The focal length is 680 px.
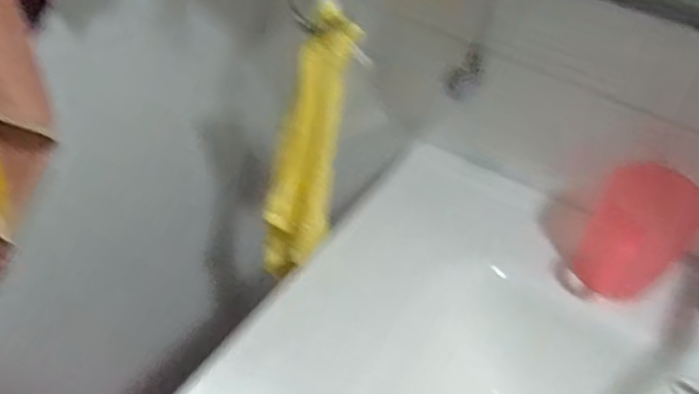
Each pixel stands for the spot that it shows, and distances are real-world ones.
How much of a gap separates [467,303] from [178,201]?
15.38 inches

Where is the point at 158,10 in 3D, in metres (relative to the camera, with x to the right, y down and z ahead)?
(-0.179, -0.173, 0.641)

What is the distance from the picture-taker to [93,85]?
61.2 cm

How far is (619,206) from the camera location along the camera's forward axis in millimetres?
647

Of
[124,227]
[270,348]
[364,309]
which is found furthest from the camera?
[124,227]

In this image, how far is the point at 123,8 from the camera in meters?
0.597

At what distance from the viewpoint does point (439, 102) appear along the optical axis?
2.321 ft

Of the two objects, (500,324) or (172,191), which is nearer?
(500,324)

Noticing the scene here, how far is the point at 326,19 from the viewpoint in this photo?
0.542m

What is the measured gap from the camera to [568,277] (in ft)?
2.177

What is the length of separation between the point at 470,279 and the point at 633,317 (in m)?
0.156

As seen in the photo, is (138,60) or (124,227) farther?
(124,227)

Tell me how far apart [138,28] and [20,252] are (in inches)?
9.35

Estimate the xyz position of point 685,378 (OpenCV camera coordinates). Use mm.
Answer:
(313, 171, 644)

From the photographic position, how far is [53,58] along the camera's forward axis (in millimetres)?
555

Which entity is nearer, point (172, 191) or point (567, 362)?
point (567, 362)

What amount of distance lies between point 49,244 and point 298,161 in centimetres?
26.4

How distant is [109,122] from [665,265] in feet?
1.784

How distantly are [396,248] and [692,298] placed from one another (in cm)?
27.5

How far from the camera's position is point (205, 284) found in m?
0.965

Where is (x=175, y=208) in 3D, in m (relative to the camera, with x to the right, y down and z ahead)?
(-0.219, 0.016, 0.843)

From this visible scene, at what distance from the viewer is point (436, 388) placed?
62.1 cm

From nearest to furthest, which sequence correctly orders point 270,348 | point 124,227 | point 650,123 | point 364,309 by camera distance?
point 270,348, point 364,309, point 650,123, point 124,227
